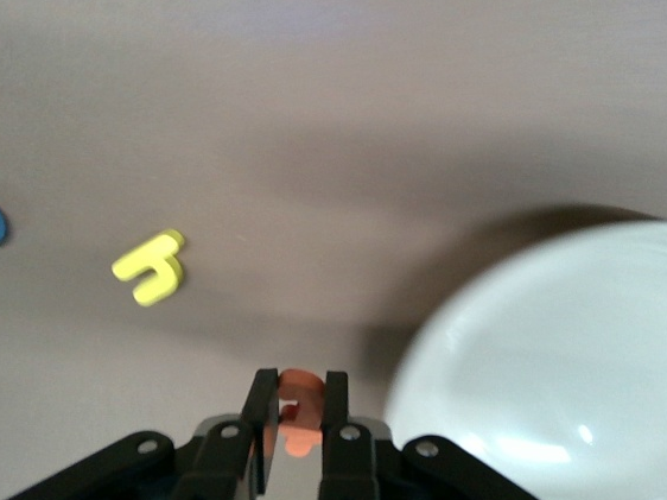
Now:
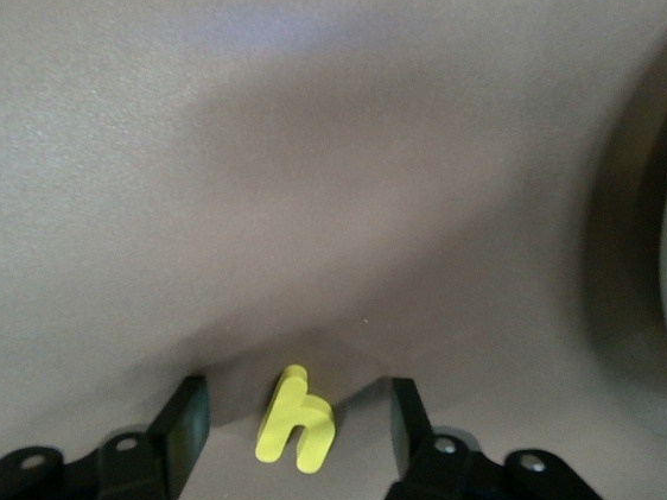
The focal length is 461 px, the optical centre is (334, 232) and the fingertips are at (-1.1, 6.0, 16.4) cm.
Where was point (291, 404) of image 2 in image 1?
[157, 251]
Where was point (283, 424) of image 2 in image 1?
[142, 261]
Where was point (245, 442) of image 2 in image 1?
[109, 256]
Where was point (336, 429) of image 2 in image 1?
[178, 286]
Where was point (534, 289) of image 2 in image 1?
[355, 293]
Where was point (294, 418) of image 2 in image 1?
[152, 262]
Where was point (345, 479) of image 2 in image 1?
[164, 323]
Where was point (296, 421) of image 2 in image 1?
[152, 264]
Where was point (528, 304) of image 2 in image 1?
[345, 299]
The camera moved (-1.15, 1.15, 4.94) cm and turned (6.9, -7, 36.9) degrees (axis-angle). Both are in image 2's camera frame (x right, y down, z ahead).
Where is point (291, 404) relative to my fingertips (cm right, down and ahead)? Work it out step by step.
Match in image 1: (157, 251)
Lens distortion: small
Without the rotation = (157, 251) rotated by (-6.9, 7, -36.9) degrees = (275, 387)
Disparity in y = 387 − 404 = -17 px
Pixels from centre = 387 − 232 = 155 px
Depth = (focal length × move down − pixels from centre × move ahead) / disparity = (461 × 1.15 − 155 × 4.94) / (-17) = (530.15 − 765.7) / (-17) = -235.55 / (-17) = 13.9 cm
Right of the camera = (x − centre x) × depth / focal length = (291 − 334) × 13.9 / 461 = -1.3 cm
Down from the camera = (y − centre y) × depth / focal length = (404 − 232) × 13.9 / 461 = 5.2 cm
Offset = (right, down, depth) − fingertips = (-1.3, 5.2, 13.9) − (-1.1, 6.0, 16.4) = (-0.2, -0.8, -2.5) cm
Between the fingers? maybe
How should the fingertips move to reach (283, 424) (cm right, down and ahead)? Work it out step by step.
Match in image 1: (142, 261)
Lens distortion: small, but the shift is too small to rely on once the turn is undone
Estimated depth ≈ 14.7 cm
Right of the camera = (x − centre x) × depth / focal length = (283 − 334) × 14.7 / 461 = -1.6 cm
Down from the camera = (y − centre y) × depth / focal length = (424 − 232) × 14.7 / 461 = 6.1 cm
Offset = (right, down, depth) − fingertips = (-1.6, 6.1, 14.7) − (-1.1, 6.0, 16.4) = (-0.5, 0.1, -1.7) cm
Between the fingers? yes
